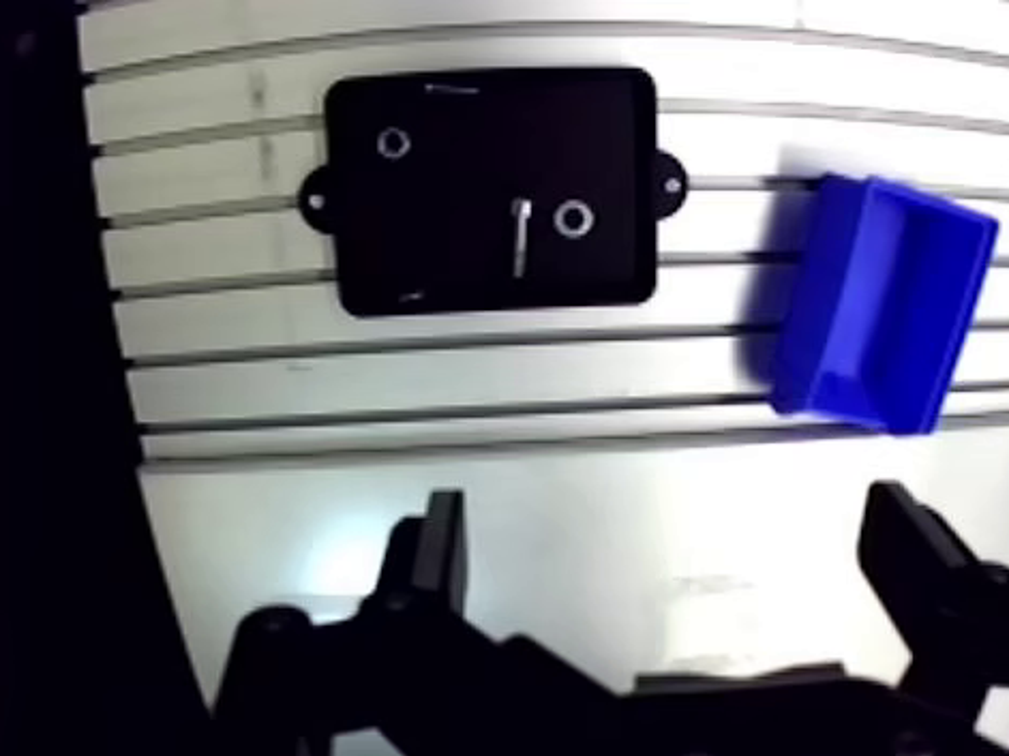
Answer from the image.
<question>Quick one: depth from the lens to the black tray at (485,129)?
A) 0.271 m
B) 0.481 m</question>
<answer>B</answer>
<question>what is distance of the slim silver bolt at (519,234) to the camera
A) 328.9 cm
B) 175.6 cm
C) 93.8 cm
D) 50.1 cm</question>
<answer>D</answer>
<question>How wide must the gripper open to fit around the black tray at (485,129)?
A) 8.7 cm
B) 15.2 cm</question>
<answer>B</answer>
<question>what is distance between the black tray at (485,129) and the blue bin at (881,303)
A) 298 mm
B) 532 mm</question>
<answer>A</answer>
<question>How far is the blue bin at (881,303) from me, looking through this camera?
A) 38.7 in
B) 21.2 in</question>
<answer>B</answer>
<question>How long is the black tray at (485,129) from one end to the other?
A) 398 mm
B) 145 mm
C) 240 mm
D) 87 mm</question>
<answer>C</answer>
